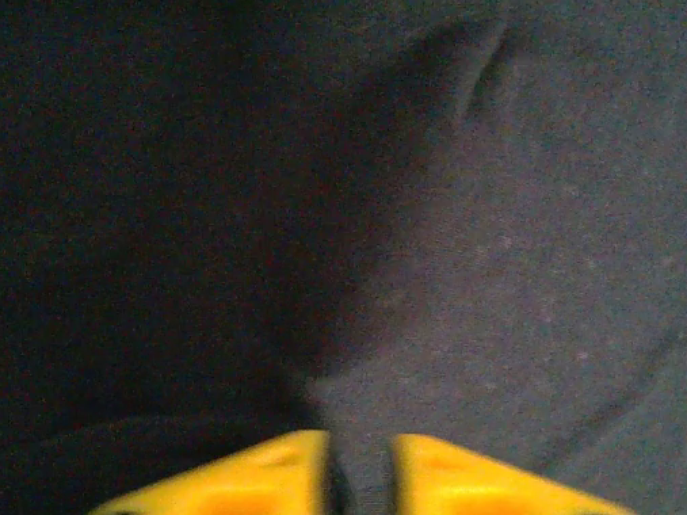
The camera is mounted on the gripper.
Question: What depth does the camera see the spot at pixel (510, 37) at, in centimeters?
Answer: 10.9 centimeters.

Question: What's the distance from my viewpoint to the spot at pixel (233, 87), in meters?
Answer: 0.091 meters.

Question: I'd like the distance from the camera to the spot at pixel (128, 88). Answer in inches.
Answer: 3.3 inches.

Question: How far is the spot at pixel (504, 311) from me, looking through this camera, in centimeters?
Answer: 13.2 centimeters.

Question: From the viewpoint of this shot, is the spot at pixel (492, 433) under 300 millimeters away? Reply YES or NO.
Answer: YES.

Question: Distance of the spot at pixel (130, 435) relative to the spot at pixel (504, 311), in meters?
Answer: 0.089 meters.

